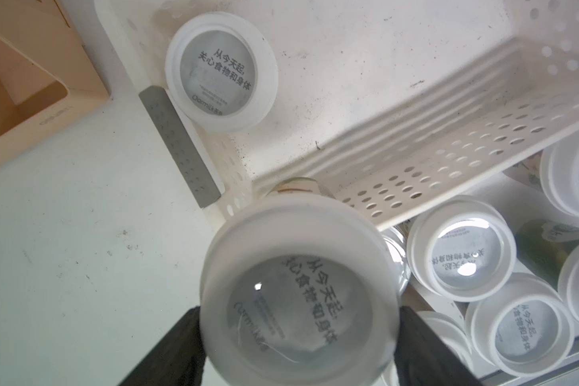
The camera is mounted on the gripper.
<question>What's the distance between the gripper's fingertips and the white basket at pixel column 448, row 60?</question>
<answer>About 234 millimetres.</answer>
